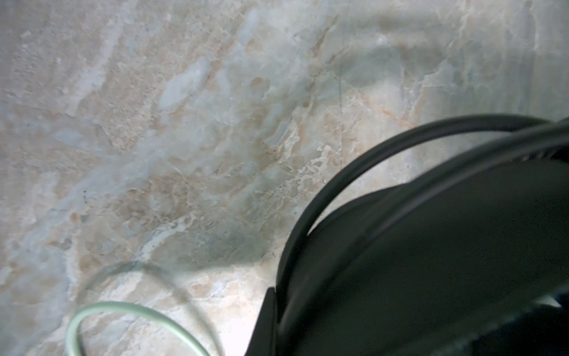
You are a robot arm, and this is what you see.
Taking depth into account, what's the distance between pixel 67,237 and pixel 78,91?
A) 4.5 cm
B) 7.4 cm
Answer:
B) 7.4 cm
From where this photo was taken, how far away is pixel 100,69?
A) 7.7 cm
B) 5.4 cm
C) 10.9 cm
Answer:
C) 10.9 cm
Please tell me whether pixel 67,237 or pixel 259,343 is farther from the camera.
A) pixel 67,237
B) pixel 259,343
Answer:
A) pixel 67,237
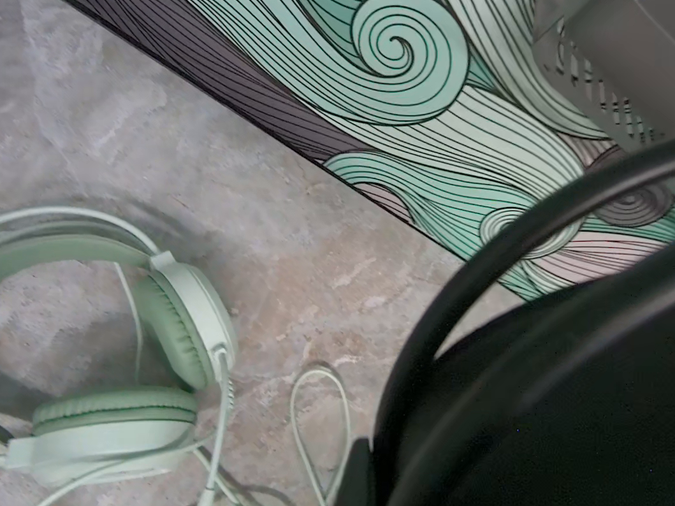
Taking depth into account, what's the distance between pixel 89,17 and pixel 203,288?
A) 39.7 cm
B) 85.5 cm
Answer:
A) 39.7 cm
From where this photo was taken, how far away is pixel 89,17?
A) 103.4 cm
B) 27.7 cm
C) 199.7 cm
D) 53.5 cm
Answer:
D) 53.5 cm
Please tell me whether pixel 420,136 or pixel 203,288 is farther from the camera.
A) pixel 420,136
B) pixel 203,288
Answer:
A) pixel 420,136
